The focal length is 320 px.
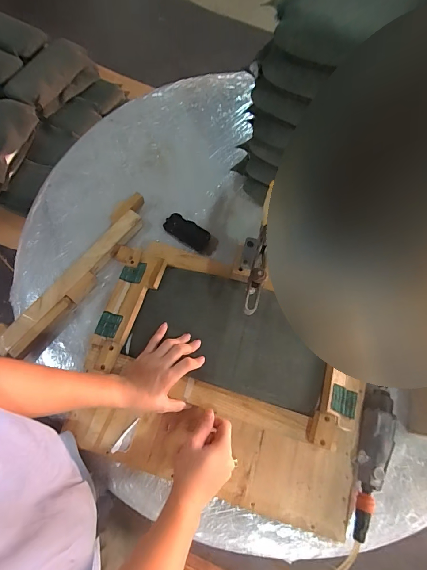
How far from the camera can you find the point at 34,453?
1.159 feet

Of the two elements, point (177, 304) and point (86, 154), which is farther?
point (86, 154)

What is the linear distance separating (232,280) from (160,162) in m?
0.417

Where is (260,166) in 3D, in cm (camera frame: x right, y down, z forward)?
(10.0, -26.4, 72.9)

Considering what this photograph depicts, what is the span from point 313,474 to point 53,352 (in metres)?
0.557

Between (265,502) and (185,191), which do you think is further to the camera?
(185,191)

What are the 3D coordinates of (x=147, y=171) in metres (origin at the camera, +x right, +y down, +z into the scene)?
(-0.174, -0.290, 0.811)

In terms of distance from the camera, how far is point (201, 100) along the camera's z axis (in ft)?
2.936

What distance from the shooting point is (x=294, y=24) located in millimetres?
471

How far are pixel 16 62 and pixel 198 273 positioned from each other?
223.0 centimetres

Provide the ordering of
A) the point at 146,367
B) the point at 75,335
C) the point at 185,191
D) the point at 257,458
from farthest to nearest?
the point at 185,191, the point at 75,335, the point at 257,458, the point at 146,367

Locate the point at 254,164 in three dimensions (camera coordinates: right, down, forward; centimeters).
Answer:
(8.7, -27.0, 73.5)

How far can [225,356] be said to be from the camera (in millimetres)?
592

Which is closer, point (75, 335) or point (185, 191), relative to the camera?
point (75, 335)

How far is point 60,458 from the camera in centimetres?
39.2

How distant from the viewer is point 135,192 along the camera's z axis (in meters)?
0.773

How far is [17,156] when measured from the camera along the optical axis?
4.903 feet

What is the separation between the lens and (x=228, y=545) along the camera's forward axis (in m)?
0.555

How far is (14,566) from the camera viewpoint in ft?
0.720

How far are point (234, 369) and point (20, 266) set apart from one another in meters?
0.554

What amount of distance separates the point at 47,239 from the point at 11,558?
66.2 cm

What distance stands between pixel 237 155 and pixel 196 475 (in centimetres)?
72.8

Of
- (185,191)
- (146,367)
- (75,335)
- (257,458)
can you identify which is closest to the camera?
(146,367)
